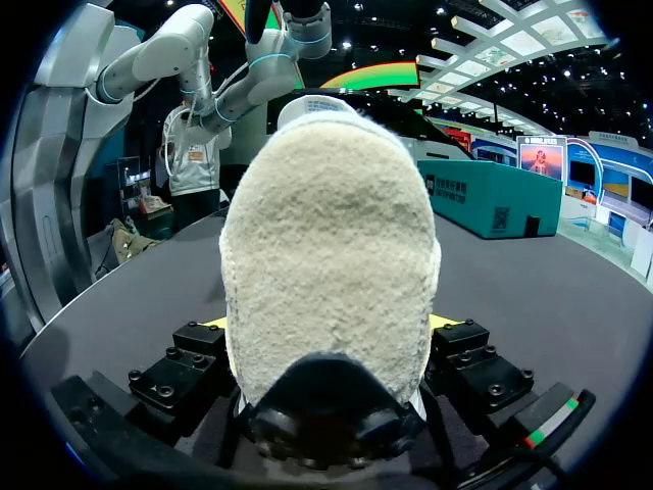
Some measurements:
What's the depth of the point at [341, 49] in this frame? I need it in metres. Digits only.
4.20
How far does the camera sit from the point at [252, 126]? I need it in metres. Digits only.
2.20
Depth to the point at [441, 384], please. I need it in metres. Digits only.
0.06
